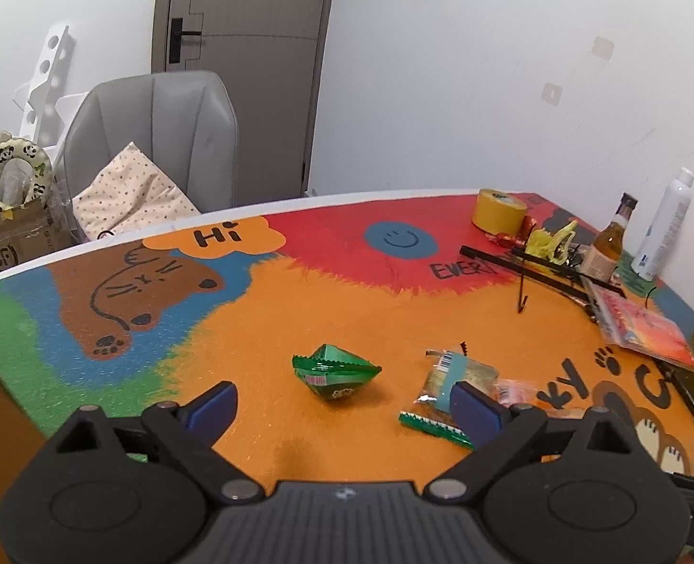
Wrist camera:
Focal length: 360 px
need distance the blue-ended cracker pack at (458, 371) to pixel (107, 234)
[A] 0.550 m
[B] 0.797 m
[B] 0.797 m
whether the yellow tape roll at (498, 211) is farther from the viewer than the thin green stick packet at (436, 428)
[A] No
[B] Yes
[B] Yes
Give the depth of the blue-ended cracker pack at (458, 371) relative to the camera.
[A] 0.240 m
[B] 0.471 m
[A] 0.240 m
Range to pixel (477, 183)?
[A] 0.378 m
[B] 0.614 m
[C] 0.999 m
[C] 0.999 m
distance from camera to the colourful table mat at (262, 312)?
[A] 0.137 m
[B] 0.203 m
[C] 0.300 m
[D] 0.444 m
[C] 0.300 m
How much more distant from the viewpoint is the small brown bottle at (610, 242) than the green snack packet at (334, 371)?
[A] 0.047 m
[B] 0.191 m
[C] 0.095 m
[B] 0.191 m
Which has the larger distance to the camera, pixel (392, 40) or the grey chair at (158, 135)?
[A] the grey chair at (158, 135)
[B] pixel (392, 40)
[B] pixel (392, 40)
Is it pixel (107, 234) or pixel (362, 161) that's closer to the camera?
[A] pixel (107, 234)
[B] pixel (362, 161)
[A] pixel (107, 234)
